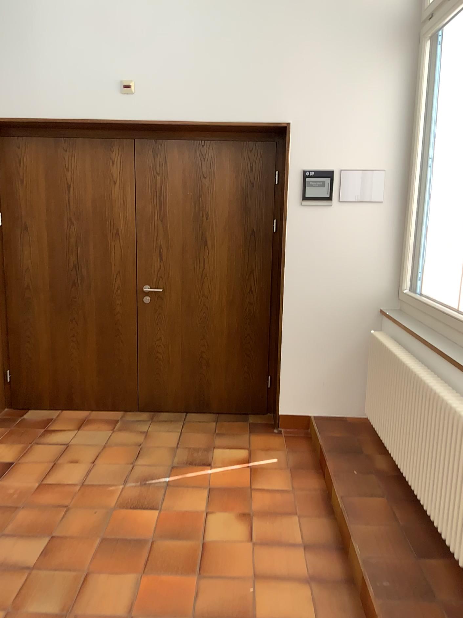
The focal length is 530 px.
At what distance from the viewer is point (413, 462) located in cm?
264

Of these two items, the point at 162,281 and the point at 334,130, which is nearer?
the point at 334,130

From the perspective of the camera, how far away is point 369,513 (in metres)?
2.64

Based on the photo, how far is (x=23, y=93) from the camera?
3.60m

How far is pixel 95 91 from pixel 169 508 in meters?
2.72

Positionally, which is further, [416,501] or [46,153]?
[46,153]

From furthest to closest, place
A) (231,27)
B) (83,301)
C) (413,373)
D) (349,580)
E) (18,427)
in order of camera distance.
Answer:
(83,301) > (18,427) > (231,27) > (413,373) > (349,580)

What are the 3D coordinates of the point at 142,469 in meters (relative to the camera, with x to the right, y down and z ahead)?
(-0.55, 0.99, 3.26)

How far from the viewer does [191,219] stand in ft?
13.0

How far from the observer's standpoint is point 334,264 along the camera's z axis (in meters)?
3.75

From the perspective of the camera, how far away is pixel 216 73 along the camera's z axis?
11.6ft

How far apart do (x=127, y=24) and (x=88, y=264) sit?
1695 mm

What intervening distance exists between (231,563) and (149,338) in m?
2.05

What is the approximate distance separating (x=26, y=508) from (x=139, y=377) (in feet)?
5.03

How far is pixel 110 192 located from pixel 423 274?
2370 mm

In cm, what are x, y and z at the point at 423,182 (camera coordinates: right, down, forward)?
(132, -87, 361)

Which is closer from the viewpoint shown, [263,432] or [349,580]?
[349,580]

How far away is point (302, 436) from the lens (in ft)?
12.4

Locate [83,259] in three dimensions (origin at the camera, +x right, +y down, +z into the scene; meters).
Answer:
(-1.14, -0.38, 4.04)

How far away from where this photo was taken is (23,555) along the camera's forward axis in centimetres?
244

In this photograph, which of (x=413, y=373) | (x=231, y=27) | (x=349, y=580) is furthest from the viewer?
(x=231, y=27)

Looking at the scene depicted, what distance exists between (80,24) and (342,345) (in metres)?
2.85

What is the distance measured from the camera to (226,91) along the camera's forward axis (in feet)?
11.6
